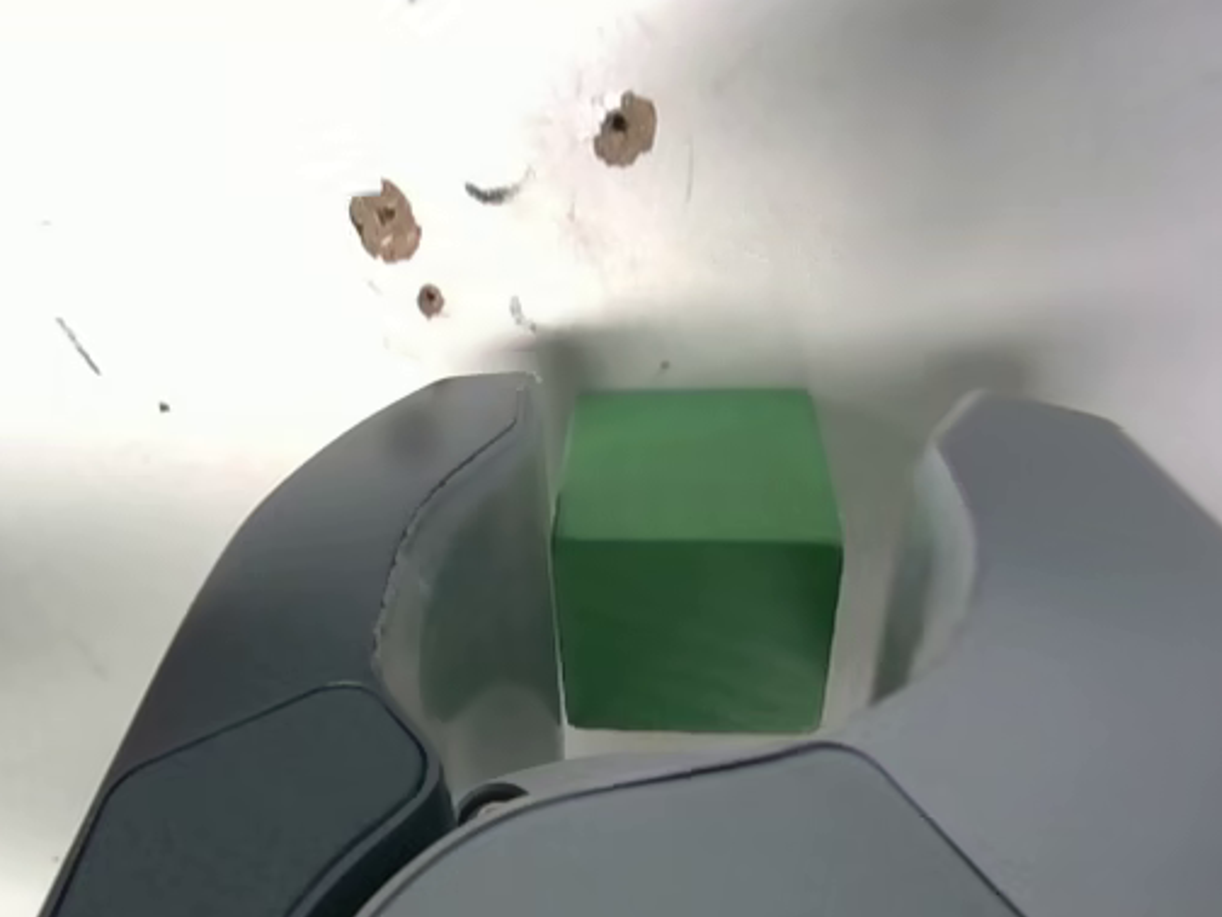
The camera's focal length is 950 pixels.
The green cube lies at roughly 11.9 centimetres from the camera.
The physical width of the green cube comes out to 3.6 centimetres.
